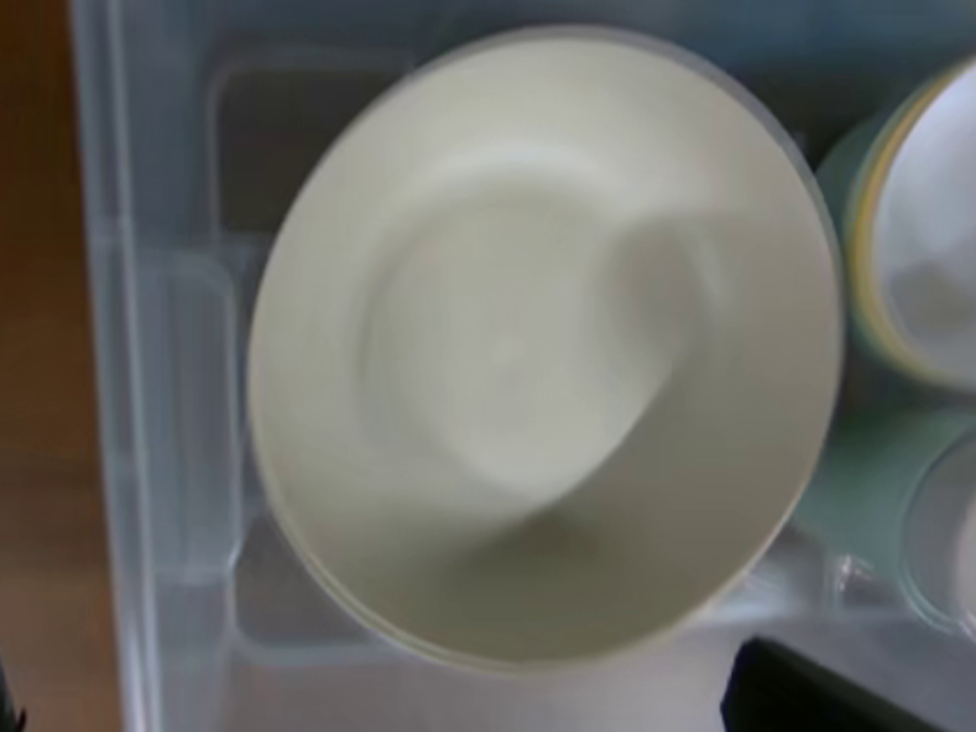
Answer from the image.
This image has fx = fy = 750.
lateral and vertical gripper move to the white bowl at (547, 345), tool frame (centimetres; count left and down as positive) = (-6.4, 2.9)
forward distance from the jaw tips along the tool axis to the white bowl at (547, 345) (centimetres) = 19.8
